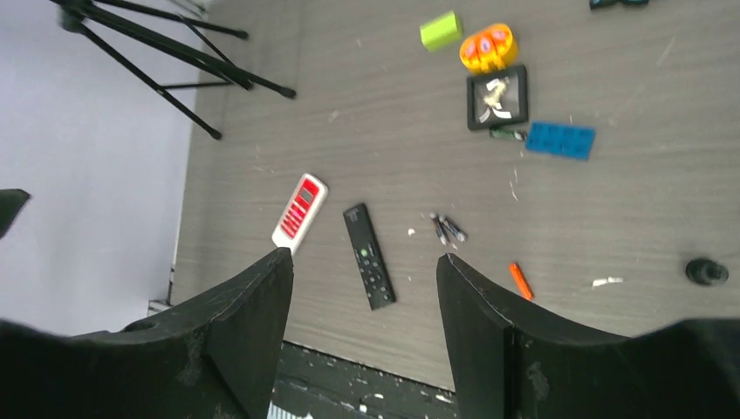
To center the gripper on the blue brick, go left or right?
right
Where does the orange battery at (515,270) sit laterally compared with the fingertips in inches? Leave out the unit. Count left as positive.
-6.5
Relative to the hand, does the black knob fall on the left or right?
right
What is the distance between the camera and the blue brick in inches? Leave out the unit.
15.9
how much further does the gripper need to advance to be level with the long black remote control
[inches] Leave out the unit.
7.3
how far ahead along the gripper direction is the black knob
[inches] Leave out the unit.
3.4
